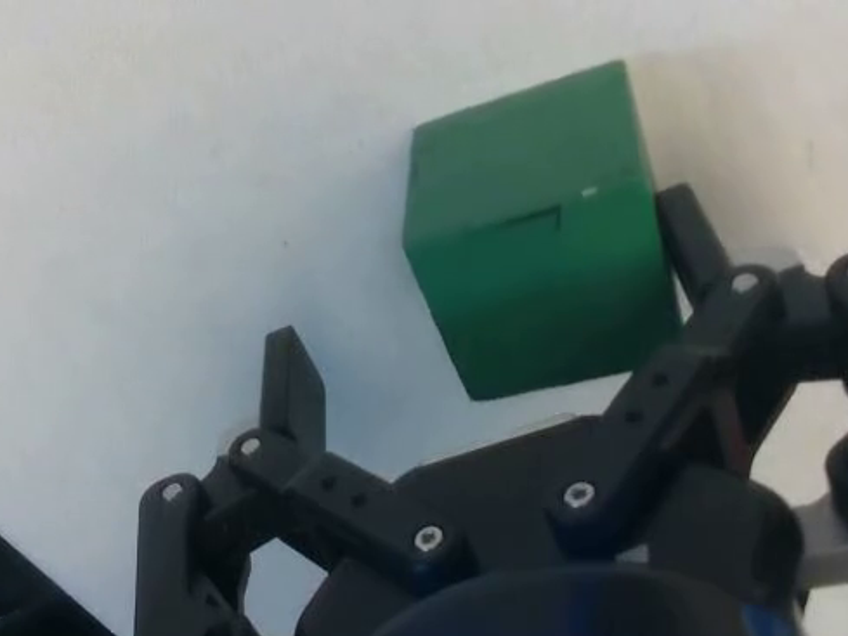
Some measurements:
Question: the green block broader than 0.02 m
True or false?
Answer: True

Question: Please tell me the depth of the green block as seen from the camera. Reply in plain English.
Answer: The green block has a depth from the camera of 0.215 m.

